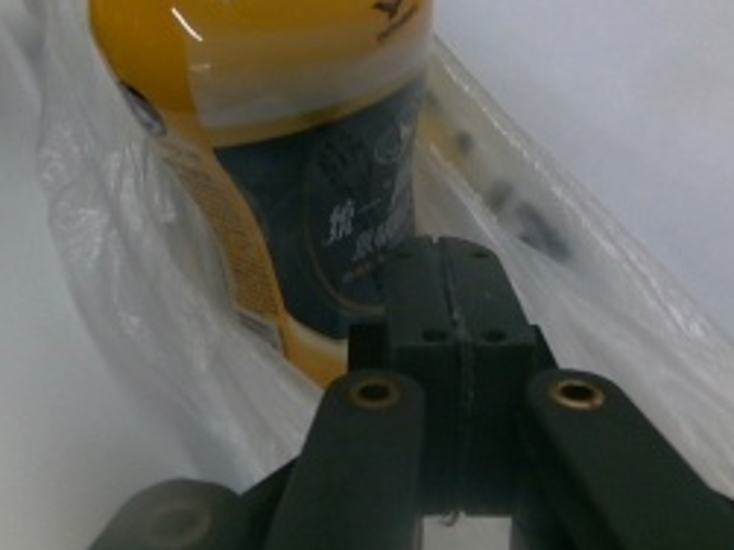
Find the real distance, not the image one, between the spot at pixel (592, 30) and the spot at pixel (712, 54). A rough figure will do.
~5 cm

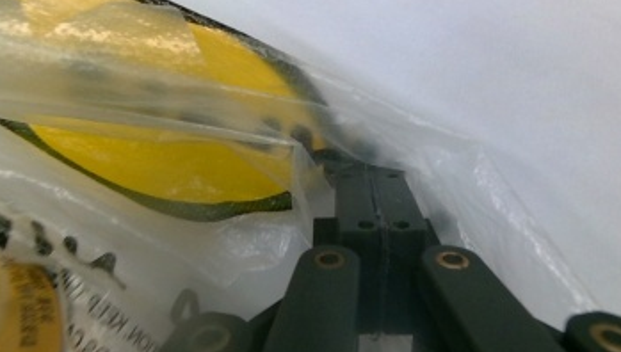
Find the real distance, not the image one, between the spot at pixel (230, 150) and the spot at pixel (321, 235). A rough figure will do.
~6 cm

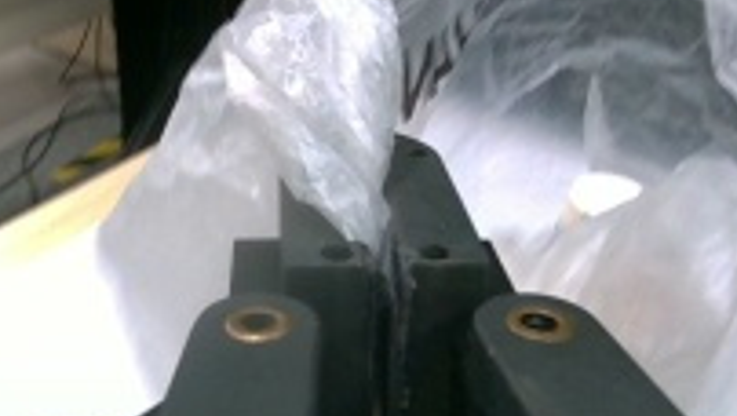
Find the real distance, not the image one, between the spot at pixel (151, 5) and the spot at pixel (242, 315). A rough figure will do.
~157 cm

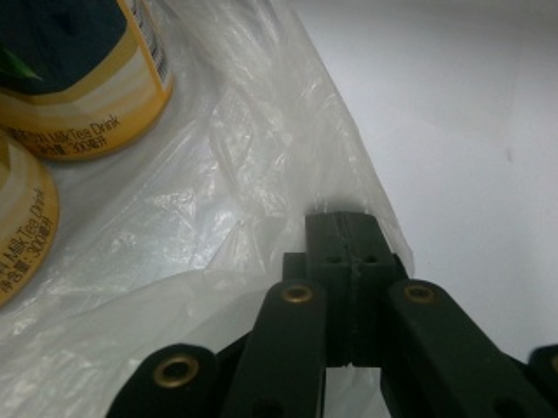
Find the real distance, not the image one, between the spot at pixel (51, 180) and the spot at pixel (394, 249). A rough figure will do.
~10 cm

